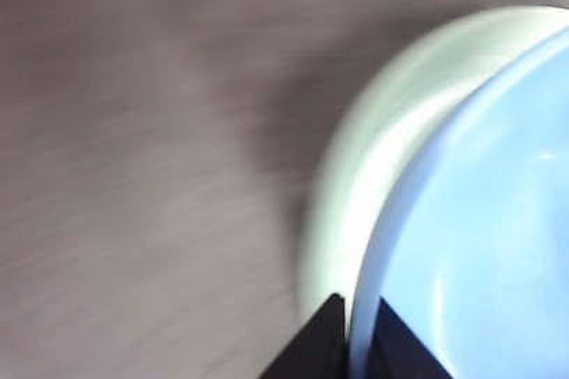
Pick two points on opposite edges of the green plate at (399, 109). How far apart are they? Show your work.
Actual span ≈ 13.6 cm
Opposite edges: (299, 271), (510, 7)
Span in the image = √((510 − 299)² + (271 − 7)²) = 338 px
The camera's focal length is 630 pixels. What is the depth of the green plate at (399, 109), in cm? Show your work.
Depth = focal length × actual span ÷ span in the image = 630 × 13.6 ÷ 338 = 25.3 cm
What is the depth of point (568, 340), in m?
0.180
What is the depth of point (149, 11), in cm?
23.6
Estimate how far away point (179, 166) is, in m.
0.238
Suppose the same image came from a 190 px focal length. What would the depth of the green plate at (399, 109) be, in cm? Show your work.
Depth = focal length × actual span ÷ span in the image = 190 × 13.6 ÷ 338 = 7.6 cm
